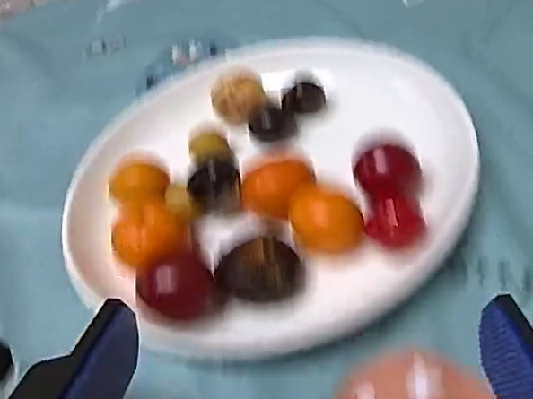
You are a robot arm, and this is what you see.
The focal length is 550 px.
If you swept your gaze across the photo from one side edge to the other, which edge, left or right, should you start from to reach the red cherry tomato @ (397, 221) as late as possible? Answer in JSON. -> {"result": "left"}
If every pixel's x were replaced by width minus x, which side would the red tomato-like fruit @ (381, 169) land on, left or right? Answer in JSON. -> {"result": "left"}
